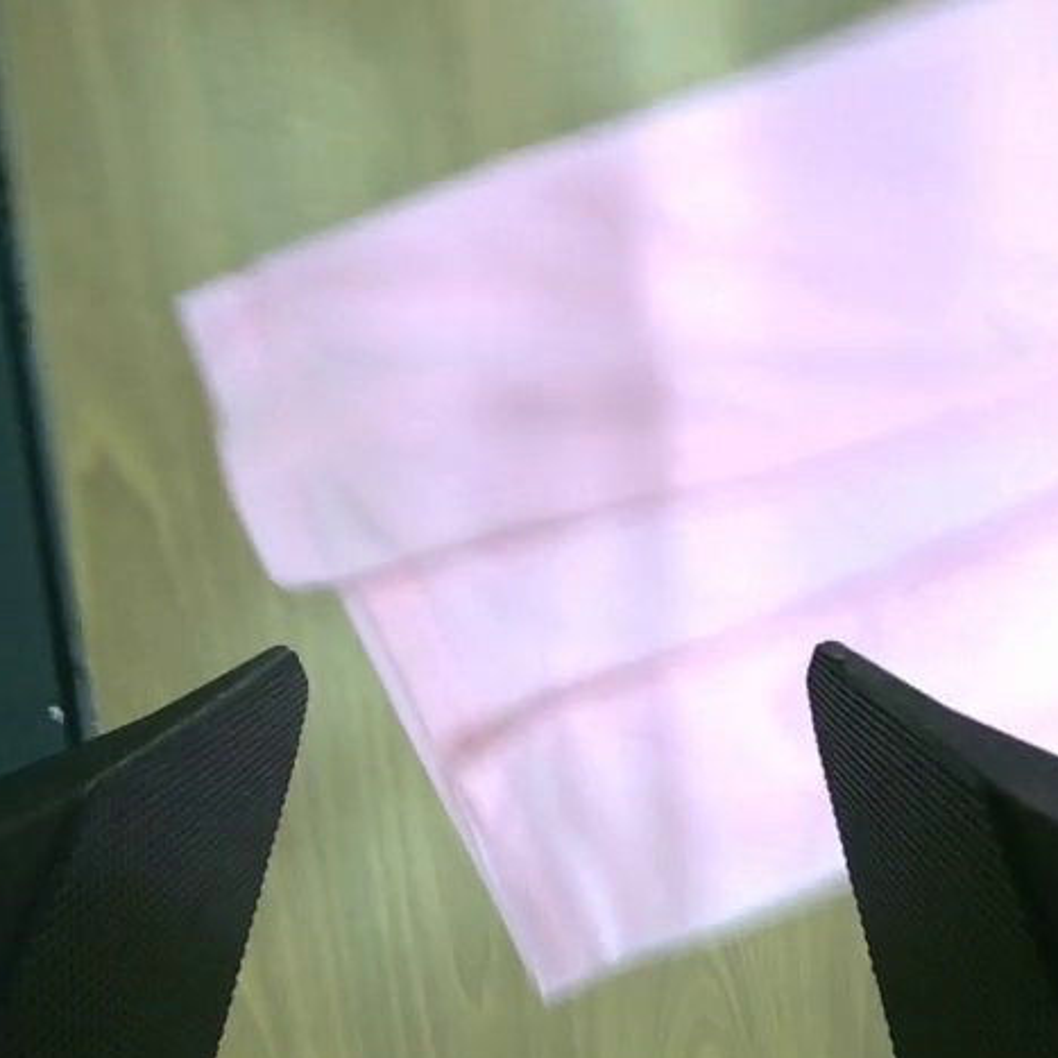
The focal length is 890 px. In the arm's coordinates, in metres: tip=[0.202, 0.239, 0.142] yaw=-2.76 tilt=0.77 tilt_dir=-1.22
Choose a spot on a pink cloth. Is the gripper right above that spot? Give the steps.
Pink cloth: at (893, 345)
Spot straight below the gripper: (553, 568)
Gap right in the image ≈ 0.105 m
Gap up in the image ≈ 0.068 m
Image right, in the arm's axes = (cos(yaw), sin(yaw)) = (cos(-2.76), sin(-2.76)) = (-0.928, -0.372)
Image up, in the arm's axes = (-sin(yaw), cos(yaw)) = (0.372, -0.928)
Move = gap right * image right + gap up * image up = 0.105 * (-0.928, -0.372) + 0.068 * (0.372, -0.928) = (-0.072, -0.102) m
New position = tip + move = (0.202, 0.239) + (-0.072, -0.102) = (0.130, 0.137) m
Distance to move = sqrt((-0.072)^2 + (-0.102)^2) = 0.125 m
Lined up (within 0.02 m)? 0.125 >= 0.02, so no
